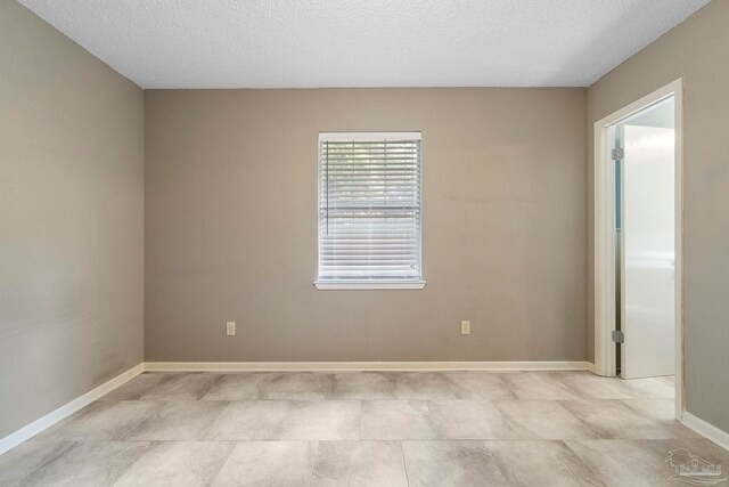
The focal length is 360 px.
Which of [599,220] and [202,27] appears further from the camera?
[599,220]

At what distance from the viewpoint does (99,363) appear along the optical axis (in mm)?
2756

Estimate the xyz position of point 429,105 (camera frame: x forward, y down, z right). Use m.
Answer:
(3.28, -1.26, 0.60)

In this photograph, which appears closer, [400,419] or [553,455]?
[553,455]

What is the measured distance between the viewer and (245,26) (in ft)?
7.70

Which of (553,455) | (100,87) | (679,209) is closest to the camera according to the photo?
(553,455)

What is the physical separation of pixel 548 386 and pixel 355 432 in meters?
1.70

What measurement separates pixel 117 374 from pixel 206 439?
4.48 feet

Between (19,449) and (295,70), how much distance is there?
10.0 ft

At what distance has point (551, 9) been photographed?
2.21 metres

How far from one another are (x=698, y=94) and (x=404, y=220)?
213cm

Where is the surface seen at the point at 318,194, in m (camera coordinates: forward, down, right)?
(3.28, -0.45, -0.42)

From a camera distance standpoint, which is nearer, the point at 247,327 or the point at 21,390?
the point at 21,390

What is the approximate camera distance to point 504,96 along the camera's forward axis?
3.28m

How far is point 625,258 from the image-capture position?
3.02 metres

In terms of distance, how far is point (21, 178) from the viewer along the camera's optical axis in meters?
2.13

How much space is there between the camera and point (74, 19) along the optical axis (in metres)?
2.28

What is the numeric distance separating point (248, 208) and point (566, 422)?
9.63 ft

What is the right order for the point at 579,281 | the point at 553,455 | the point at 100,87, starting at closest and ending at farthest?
the point at 553,455
the point at 100,87
the point at 579,281

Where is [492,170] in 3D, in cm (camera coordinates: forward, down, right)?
(327, -66, 117)

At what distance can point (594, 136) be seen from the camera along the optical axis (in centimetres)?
317

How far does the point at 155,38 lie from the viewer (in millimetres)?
2477

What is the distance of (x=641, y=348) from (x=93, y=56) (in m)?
4.96
